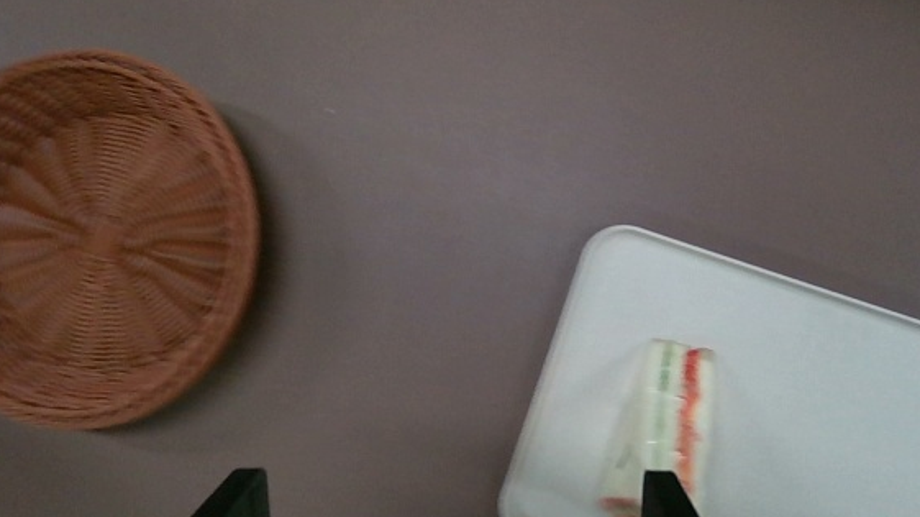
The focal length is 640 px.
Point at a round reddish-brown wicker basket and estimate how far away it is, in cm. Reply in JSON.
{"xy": [118, 217], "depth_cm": 52.7}
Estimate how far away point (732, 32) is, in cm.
51.0
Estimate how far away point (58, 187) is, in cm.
53.3
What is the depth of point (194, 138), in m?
0.51
